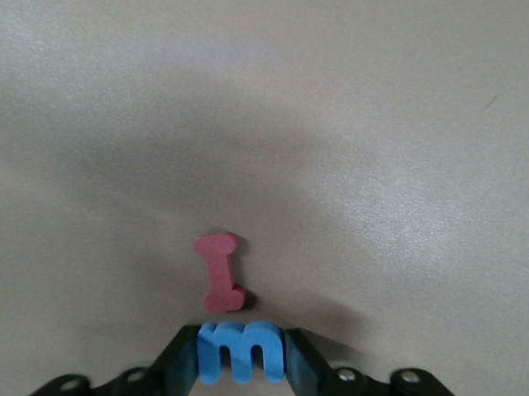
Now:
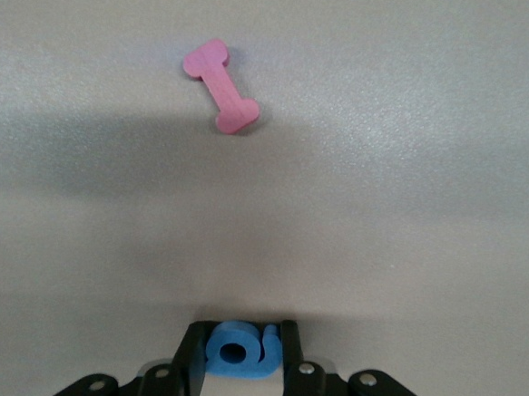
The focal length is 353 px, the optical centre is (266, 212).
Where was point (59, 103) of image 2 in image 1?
[74, 221]
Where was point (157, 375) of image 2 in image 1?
on the gripper
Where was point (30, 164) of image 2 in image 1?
[28, 259]
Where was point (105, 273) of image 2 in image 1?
[54, 374]
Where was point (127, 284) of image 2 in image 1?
hidden
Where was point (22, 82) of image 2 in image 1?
[50, 192]
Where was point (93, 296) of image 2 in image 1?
[34, 390]
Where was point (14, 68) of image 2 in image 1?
[49, 179]
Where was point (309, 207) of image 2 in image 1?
[256, 391]
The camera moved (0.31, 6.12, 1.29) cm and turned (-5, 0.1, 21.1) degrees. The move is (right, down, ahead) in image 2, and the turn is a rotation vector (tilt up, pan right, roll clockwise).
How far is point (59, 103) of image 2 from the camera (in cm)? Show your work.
Same point in image 1: (74, 221)
Lens distortion: small
Without the rotation = (74, 221) rotated by (5, -0.1, -21.1) degrees = (85, 259)
Disparity in y = 259 - 103 = 156 px
Pixels from centre = 259 - 212 = 47 px
Depth = (focal length × move down - pixels from centre × move ahead) / disparity = (353 × 6.12 - 47 × 1.29) / 156 = (2160.36 - 60.63) / 156 = 2099.73 / 156 = 13.5 cm
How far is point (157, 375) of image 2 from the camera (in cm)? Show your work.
Same point in image 1: it moves with the camera, so can't triangulate
Estimated depth ≈ 11.4 cm
